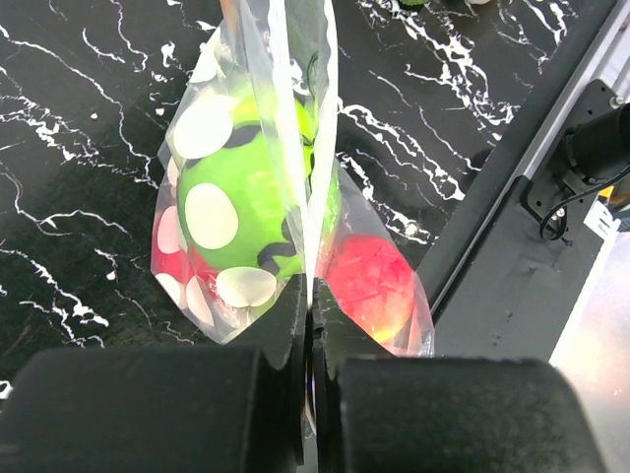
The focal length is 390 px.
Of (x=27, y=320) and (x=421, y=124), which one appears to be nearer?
(x=27, y=320)

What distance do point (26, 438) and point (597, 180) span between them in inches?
19.41

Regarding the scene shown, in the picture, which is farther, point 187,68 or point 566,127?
point 566,127

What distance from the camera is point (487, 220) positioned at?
382mm

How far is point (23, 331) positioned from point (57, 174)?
4.50 inches

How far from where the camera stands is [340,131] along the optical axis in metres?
0.35

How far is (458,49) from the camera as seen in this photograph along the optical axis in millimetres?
404

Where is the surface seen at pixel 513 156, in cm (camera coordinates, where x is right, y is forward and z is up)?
(20.8, 40.3, 8.9)

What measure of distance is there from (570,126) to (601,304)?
19.4cm

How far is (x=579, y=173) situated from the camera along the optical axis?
40.1 centimetres

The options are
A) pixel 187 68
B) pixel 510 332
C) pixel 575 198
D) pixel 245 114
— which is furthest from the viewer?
pixel 575 198

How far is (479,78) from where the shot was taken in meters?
0.41

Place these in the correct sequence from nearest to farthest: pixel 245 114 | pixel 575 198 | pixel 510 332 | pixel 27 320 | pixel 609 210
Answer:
pixel 245 114 → pixel 27 320 → pixel 510 332 → pixel 575 198 → pixel 609 210

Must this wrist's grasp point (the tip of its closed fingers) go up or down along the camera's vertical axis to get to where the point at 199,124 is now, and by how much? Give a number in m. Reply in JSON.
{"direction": "up", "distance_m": 0.075}

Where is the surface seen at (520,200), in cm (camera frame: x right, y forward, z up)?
(20.9, 39.1, 4.1)

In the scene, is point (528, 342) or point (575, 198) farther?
point (575, 198)

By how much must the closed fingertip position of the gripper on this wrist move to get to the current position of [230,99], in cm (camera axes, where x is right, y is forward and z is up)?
(-3.9, 3.5, 8.7)

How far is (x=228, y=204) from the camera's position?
0.575ft

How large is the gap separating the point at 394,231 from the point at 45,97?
0.30 metres

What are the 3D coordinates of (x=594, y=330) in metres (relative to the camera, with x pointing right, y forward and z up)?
(0.285, 0.390, -0.093)

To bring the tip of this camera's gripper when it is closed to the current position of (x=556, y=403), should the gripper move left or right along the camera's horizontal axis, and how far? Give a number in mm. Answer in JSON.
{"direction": "right", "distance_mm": 22}

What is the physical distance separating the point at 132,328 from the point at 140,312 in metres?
0.01

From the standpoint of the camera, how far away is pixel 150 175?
301mm

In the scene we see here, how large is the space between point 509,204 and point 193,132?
326 millimetres

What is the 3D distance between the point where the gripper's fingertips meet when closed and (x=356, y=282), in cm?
5.6

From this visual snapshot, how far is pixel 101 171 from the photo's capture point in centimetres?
29.2

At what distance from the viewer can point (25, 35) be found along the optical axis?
294 millimetres
